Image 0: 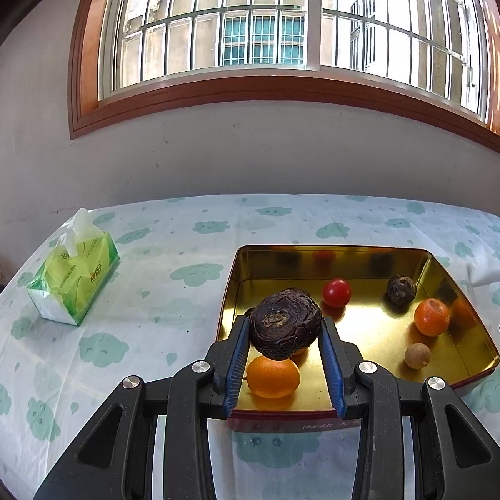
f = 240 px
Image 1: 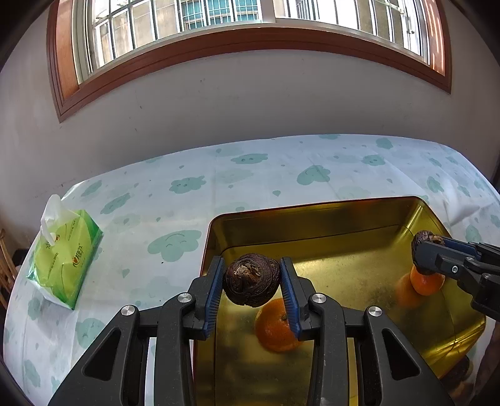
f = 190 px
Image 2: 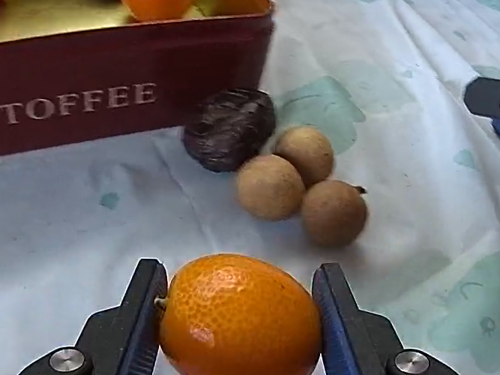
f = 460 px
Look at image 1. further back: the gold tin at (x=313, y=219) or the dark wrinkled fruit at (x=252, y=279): the gold tin
